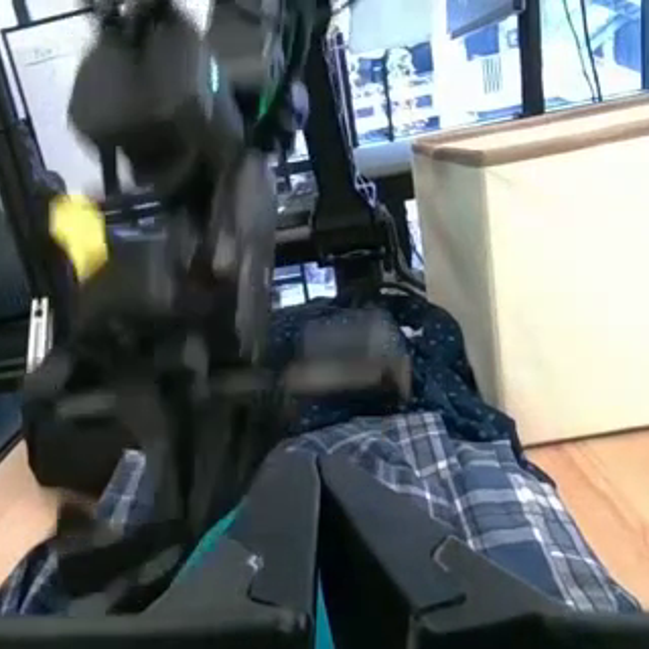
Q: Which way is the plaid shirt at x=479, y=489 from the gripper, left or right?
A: right
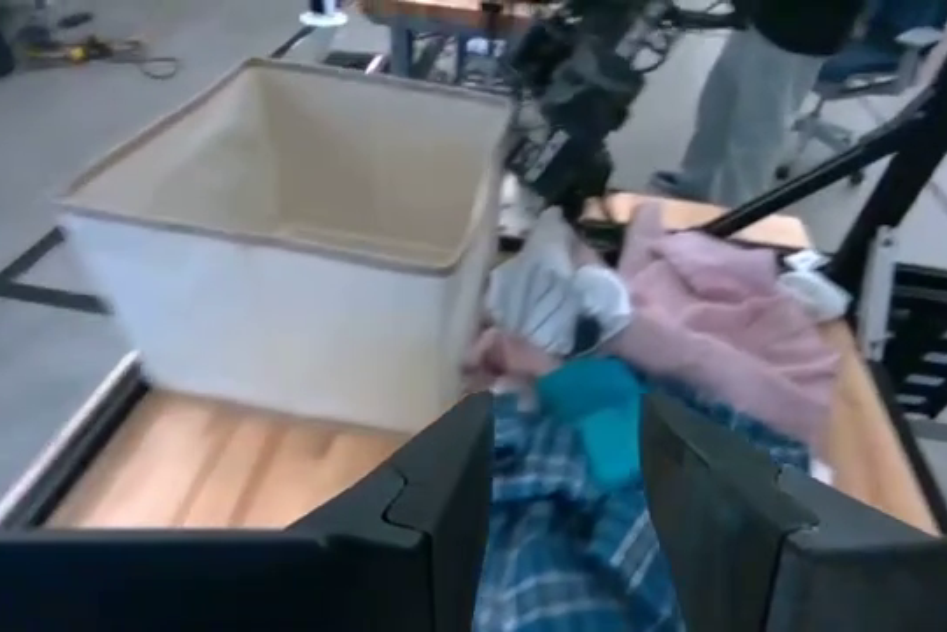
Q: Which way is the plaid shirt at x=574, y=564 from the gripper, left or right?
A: right
